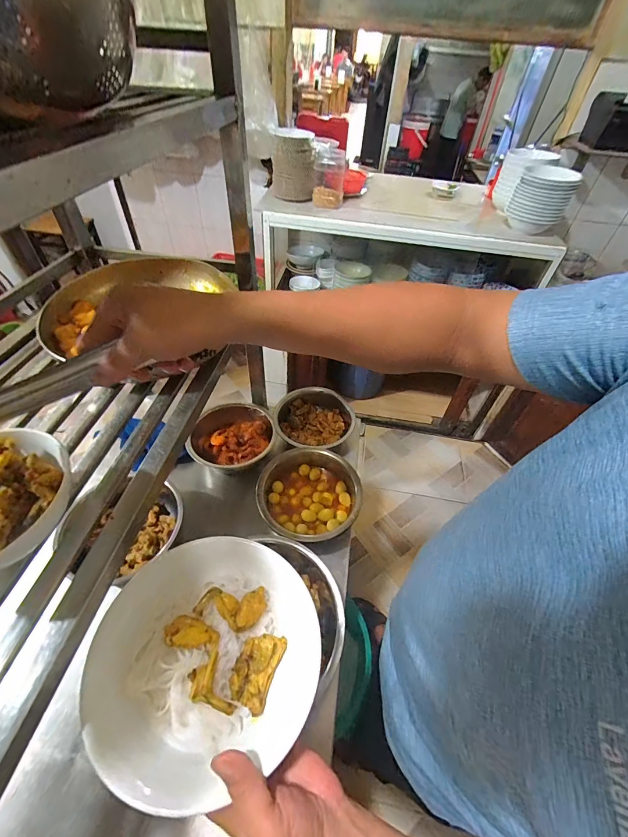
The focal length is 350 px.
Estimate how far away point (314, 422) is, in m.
0.764
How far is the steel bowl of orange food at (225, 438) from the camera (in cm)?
76.6
